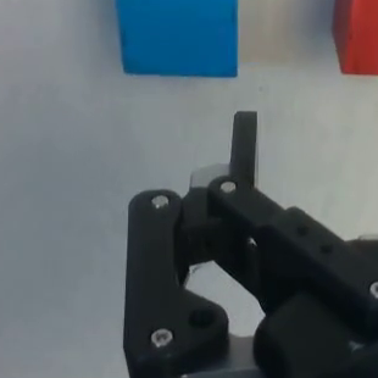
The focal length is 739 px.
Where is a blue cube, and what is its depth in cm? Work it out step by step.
Pixel: (177, 0)
Endpoints: (116, 2), (237, 2)
Apparent size = 237 - 116 = 121 px
Physical size ~ 4.9 cm
Distance from the camera = focal length * physical size / apparent size = 739 * 4.9 / 121 = 29.9 cm
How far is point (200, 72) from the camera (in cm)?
32.5
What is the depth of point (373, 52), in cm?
32.4
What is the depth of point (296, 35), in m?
0.371
